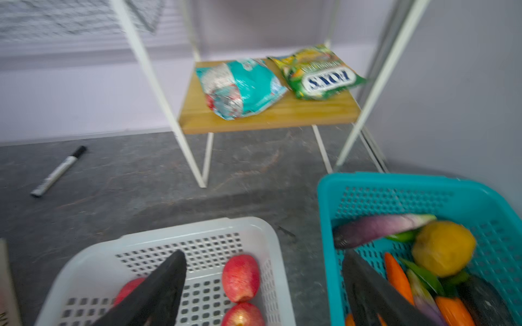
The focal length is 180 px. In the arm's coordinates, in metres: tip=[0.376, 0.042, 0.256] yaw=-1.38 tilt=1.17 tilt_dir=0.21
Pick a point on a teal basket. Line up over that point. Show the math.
Teal basket: at (354, 195)
Where the gripper would land: (268, 296)
Error right in the picture ≈ 0.144 m
Error up in the picture ≈ 0.127 m
Picture right, in the arm's axes = (cos(yaw), sin(yaw)) = (cos(-1.38), sin(-1.38)) = (0.190, -0.982)
Picture up, in the arm's axes = (-sin(yaw), cos(yaw)) = (0.982, 0.190)
Move = error right × picture right + error up × picture up = 0.144 × (0.190, -0.982) + 0.127 × (0.982, 0.190) = (0.152, -0.117) m
Goal = tip + move = (0.376, 0.042) + (0.152, -0.117) = (0.528, -0.075) m
Distance to move = √(0.152² + (-0.117)²) = 0.192 m
Lined up already (within 0.02 m)? 0.192 ≥ 0.02, so no
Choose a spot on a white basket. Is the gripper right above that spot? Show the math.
White basket: at (111, 263)
Where the gripper would land: (268, 296)
Error right in the picture ≈ -0.208 m
Error up in the picture ≈ 0.035 m
Picture right, in the arm's axes = (cos(yaw), sin(yaw)) = (cos(-1.38), sin(-1.38)) = (0.190, -0.982)
Picture up, in the arm's axes = (-sin(yaw), cos(yaw)) = (0.982, 0.190)
Move = error right × picture right + error up × picture up = -0.208 × (0.190, -0.982) + 0.035 × (0.982, 0.190) = (-0.005, 0.211) m
Goal = tip + move = (0.376, 0.042) + (-0.005, 0.211) = (0.371, 0.253) m
Distance to move = √((-0.005)² + 0.211²) = 0.211 m
Lined up (within 0.02 m)? 0.211 ≥ 0.02, so no
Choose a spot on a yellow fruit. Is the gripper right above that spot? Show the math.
Yellow fruit: at (444, 245)
Where the gripper would land: (268, 296)
Error right in the picture ≈ 0.253 m
Error up in the picture ≈ 0.055 m
Picture right, in the arm's axes = (cos(yaw), sin(yaw)) = (cos(-1.38), sin(-1.38)) = (0.190, -0.982)
Picture up, in the arm's axes = (-sin(yaw), cos(yaw)) = (0.982, 0.190)
Move = error right × picture right + error up × picture up = 0.253 × (0.190, -0.982) + 0.055 × (0.982, 0.190) = (0.102, -0.238) m
Goal = tip + move = (0.376, 0.042) + (0.102, -0.238) = (0.478, -0.196) m
Distance to move = √(0.102² + (-0.238)²) = 0.259 m
Lined up (within 0.02 m)? 0.259 ≥ 0.02, so no
